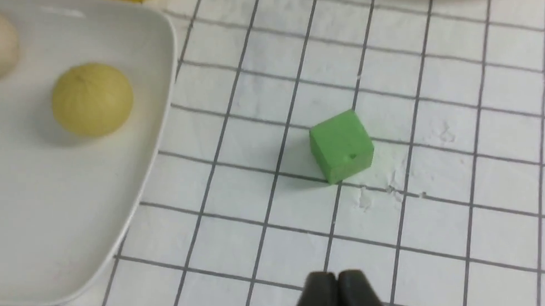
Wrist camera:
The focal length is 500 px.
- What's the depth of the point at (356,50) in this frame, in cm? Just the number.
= 41.4
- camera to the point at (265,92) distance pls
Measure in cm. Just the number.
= 40.6
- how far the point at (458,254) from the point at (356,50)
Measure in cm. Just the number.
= 18.2
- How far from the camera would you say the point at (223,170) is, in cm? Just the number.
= 38.2
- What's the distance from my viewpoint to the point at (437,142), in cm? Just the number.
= 37.6
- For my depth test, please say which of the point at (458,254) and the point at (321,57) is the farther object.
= point at (321,57)
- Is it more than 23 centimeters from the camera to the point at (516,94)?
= Yes
